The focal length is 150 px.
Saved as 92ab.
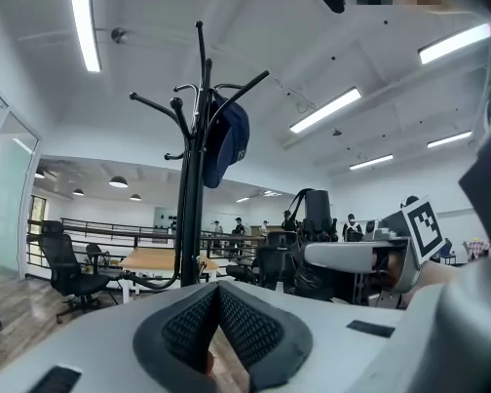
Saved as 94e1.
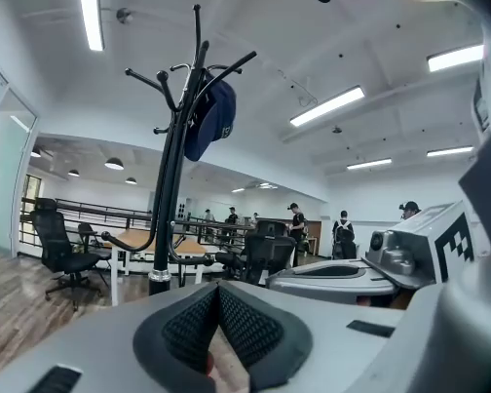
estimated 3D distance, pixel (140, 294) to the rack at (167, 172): 2.01 m
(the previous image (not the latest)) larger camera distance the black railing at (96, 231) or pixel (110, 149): pixel (110, 149)
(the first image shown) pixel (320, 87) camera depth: 2.29 m
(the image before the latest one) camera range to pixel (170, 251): 1.95 m
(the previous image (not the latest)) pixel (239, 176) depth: 3.17 m
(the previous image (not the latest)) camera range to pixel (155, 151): 2.27 m
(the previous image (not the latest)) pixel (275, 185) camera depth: 3.73 m
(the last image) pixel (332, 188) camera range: 5.43 m
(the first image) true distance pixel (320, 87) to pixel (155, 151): 3.21 m
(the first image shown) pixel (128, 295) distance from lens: 0.95 m
